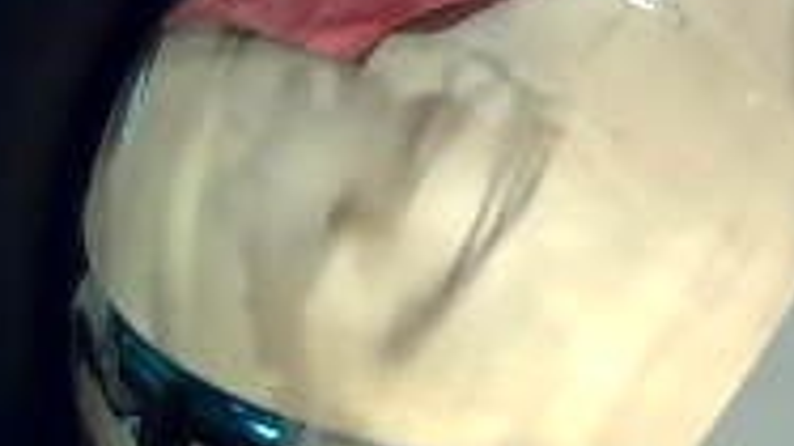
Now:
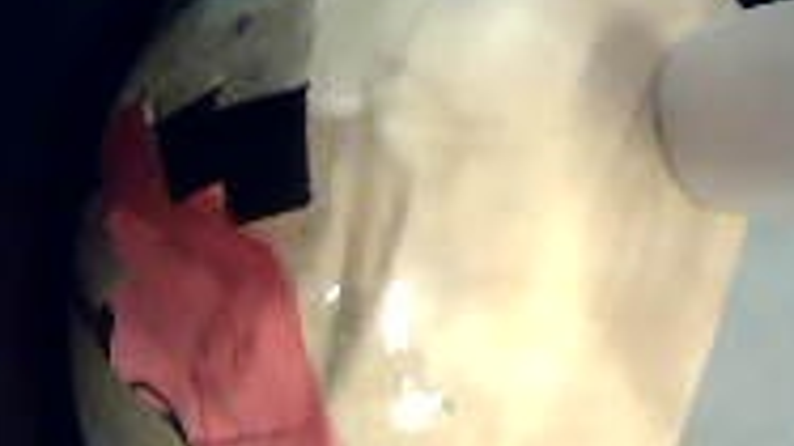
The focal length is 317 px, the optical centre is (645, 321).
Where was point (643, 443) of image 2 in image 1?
[792, 229]
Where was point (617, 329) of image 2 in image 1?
out of view
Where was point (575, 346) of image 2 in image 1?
[776, 64]
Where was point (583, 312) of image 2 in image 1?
[787, 45]
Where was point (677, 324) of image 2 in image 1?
out of view
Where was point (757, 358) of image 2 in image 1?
out of view
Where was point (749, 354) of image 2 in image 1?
out of view
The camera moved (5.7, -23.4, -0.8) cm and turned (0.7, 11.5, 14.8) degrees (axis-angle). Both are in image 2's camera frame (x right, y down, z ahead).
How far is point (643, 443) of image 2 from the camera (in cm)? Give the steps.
Same point in image 1: (792, 229)
Lens distortion: too large to triangulate
Estimated depth ~ 31.0 cm
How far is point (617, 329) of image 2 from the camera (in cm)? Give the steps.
Same point in image 1: out of view, so can't triangulate
Estimated depth ~ 24.4 cm
